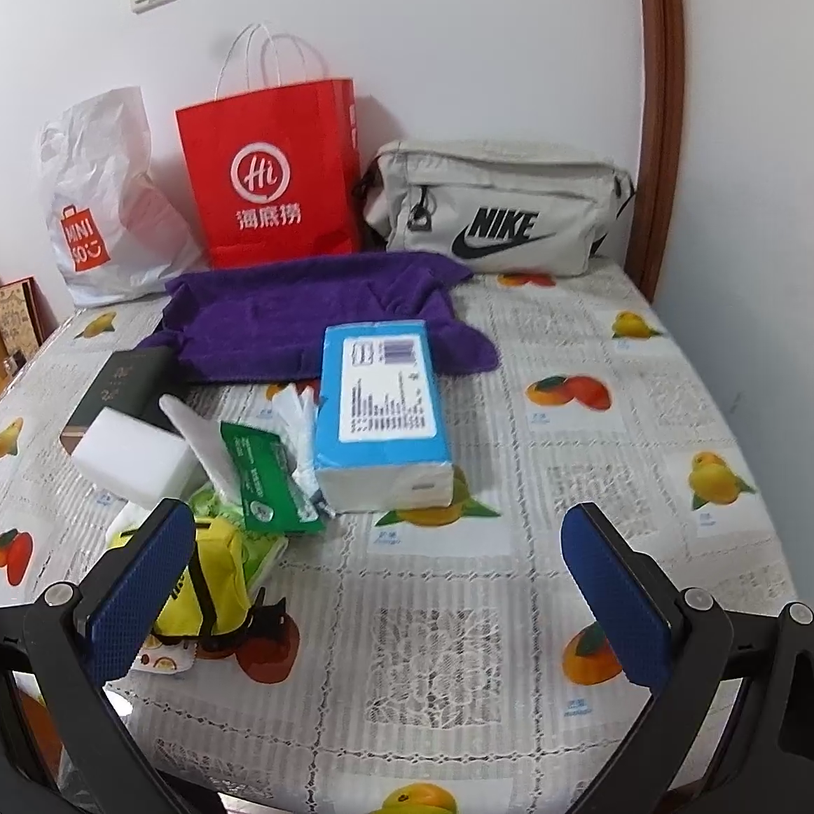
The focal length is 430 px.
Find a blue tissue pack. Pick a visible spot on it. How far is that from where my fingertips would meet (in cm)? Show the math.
Where the fingertips would meet: at (382, 498), depth ≈ 12.9 cm
Blue tissue pack: at (381, 408), depth ≈ 30.2 cm
Ahead = object depth − fingertip depth = 30.2 − 12.9 = 17.3 cm
Right of the fingertips ≈ 0.1 cm
Down from the fingertips ≈ -1.6 cm
Distance = √(ahead² + right² + down²) = √(17.3² + 0.1² + (-1.6)²) = 17.4 cm
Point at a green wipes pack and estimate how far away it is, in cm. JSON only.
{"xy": [265, 478], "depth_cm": 29.6}
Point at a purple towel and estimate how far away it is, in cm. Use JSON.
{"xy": [300, 317], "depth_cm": 50.6}
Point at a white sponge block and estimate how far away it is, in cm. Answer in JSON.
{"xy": [132, 457], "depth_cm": 25.4}
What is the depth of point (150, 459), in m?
0.255
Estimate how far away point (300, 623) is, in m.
0.239
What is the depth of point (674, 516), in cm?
26.4
